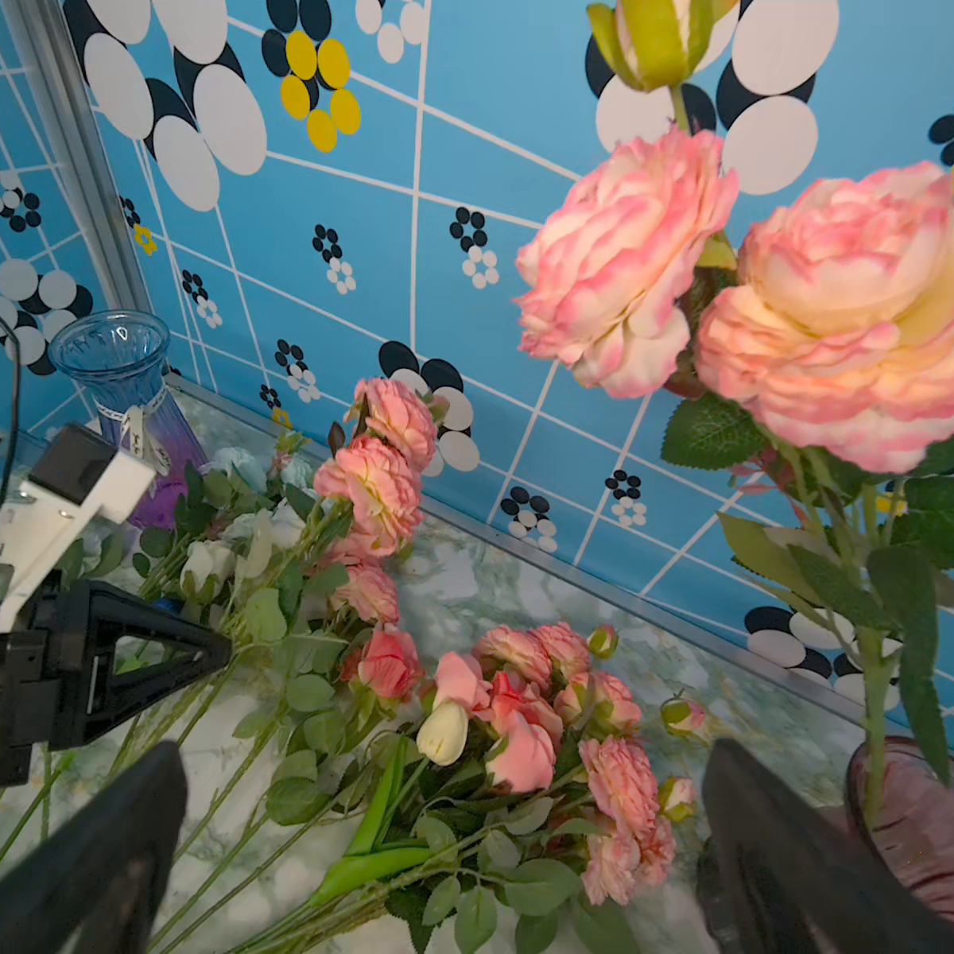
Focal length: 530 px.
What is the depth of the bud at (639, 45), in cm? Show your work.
True span ≈ 2.9 cm
Endpoints: (597, 45), (707, 45)
Span in pixels = 707 - 597 = 110 px
Distance from the camera = focal length · true span / span in pixels = 530 · 2.9 / 110 = 14.0 cm
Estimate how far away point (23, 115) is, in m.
0.579
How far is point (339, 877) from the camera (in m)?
0.384
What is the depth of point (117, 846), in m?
0.080
